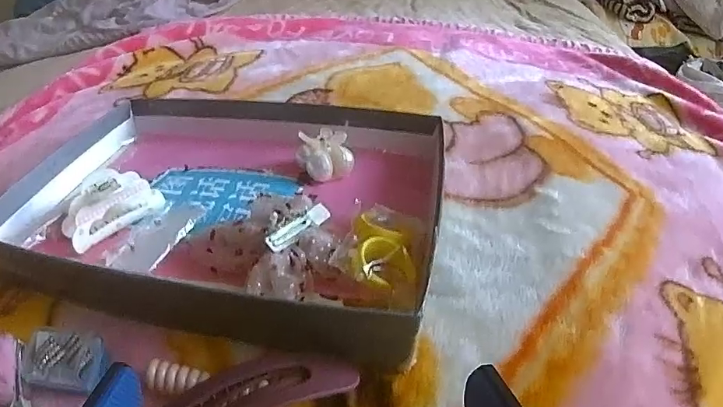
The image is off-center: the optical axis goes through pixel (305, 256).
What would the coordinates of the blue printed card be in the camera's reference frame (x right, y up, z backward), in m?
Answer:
(-0.059, 0.039, -0.354)
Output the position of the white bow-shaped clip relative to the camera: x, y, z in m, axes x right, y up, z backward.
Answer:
(0.017, 0.070, -0.356)
